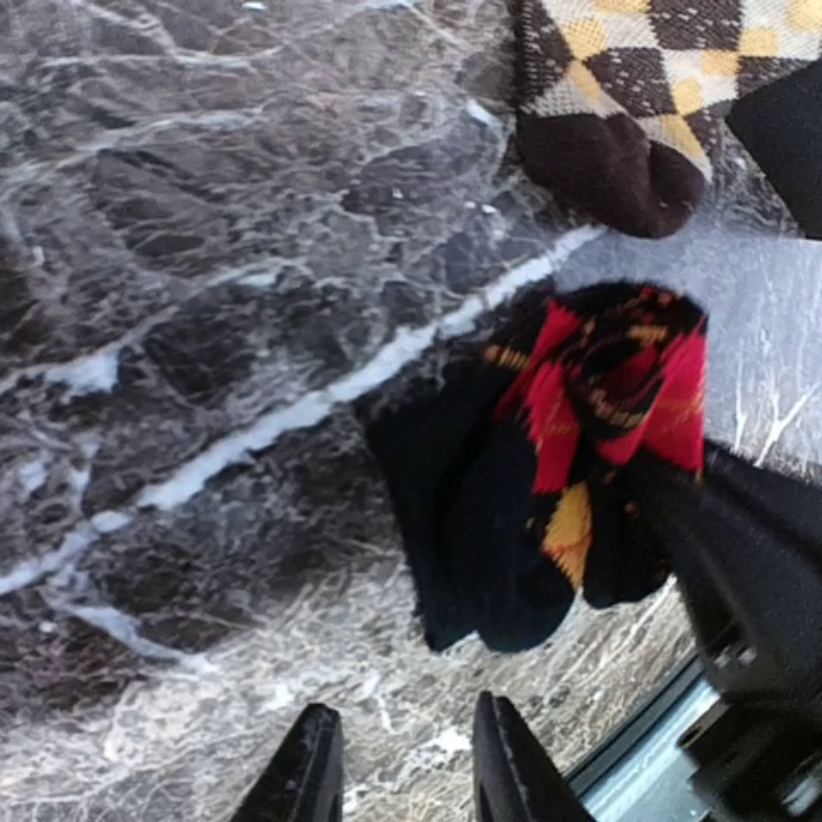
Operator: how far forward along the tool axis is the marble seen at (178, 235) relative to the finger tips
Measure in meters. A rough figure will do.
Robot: About 0.03 m
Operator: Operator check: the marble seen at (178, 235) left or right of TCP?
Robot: Left
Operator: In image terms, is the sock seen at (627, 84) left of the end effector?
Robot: No
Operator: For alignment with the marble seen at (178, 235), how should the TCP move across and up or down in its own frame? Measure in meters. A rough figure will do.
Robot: 0.04 m to the left, then 0.08 m up
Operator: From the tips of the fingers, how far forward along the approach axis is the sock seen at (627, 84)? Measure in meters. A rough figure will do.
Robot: About 0.09 m
